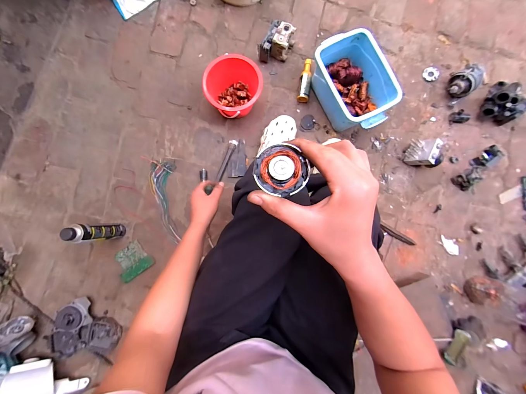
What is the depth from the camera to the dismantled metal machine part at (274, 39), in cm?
78.2
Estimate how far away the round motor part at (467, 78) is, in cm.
78.6
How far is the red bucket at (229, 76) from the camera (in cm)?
74.8
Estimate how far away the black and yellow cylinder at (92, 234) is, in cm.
68.6
